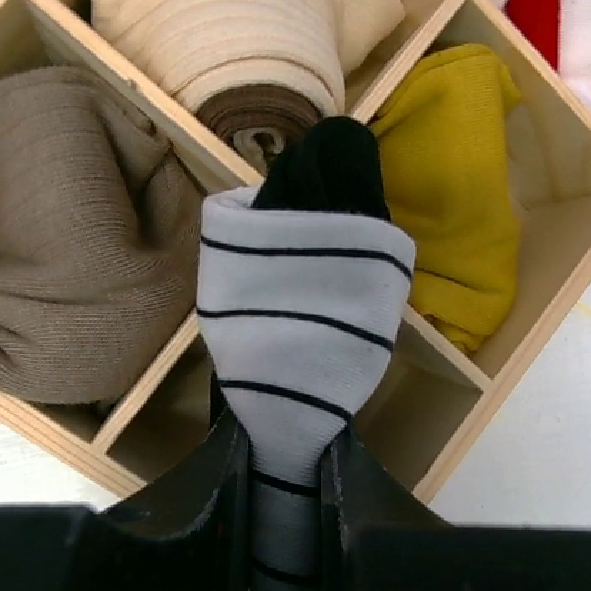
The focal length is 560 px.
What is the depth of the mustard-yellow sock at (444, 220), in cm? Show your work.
Physical size ≈ 7.5 cm
Endpoints: (443, 333), (446, 50)
Apparent size = sqrt((446 - 443)^2 + (333 - 50)^2) = 283 px
Depth = focal length * physical size / apparent size = 560 * 7.5 / 283 = 14.8 cm
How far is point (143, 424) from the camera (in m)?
0.168
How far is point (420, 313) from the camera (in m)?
0.151
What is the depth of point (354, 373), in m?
0.115
